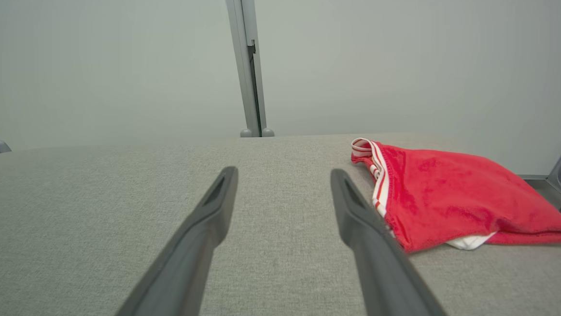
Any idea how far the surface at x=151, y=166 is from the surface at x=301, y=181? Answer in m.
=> roughly 0.246 m
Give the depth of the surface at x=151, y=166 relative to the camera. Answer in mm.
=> roughly 384 mm
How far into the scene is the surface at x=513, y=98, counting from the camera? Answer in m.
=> roughly 0.638 m
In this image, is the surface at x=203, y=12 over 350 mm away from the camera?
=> yes
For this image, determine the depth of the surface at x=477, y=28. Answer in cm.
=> roughly 55.7 cm
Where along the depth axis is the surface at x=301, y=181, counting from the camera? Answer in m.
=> roughly 0.323 m
